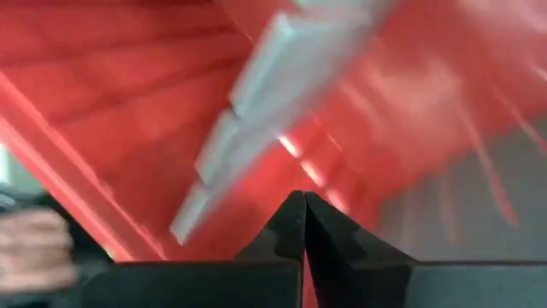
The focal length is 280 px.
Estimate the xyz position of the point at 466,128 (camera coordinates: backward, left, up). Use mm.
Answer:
(-220, -151, 21)

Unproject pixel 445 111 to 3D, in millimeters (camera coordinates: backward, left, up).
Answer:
(-220, -135, 35)

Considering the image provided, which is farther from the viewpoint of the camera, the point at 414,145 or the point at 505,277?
the point at 414,145

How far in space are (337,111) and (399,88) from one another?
5.5 cm

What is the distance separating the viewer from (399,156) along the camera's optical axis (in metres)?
0.247

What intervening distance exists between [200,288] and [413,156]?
0.802ft

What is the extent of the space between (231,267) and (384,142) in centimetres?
23.7

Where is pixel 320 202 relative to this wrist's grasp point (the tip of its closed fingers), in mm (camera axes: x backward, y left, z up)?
(15, -4, 2)

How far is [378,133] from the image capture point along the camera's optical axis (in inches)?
9.71

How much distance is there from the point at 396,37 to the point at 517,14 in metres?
0.074

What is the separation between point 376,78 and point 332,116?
1.98 inches

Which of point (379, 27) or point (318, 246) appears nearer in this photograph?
point (318, 246)

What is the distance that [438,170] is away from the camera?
0.774 feet

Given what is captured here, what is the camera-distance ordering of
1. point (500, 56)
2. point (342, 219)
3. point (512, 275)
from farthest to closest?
point (500, 56), point (342, 219), point (512, 275)

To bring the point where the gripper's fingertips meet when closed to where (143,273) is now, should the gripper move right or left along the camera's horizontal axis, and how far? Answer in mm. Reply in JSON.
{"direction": "left", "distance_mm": 28}

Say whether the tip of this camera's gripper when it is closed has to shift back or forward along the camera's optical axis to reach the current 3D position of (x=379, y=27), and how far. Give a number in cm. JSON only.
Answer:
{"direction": "forward", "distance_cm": 10.3}

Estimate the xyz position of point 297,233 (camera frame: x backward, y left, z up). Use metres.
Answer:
(-0.070, -0.005, -0.020)

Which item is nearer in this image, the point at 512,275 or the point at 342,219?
the point at 512,275

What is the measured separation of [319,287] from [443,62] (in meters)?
0.202

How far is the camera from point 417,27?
0.671 ft

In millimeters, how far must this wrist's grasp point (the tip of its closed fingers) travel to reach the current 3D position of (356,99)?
160

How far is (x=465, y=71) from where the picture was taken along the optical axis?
0.205 meters

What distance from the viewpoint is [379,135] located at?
24.7 centimetres

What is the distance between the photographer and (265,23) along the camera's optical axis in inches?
9.55

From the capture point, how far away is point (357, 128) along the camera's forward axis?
252mm

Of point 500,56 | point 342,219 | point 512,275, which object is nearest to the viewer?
point 512,275

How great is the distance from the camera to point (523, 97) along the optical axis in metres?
0.198
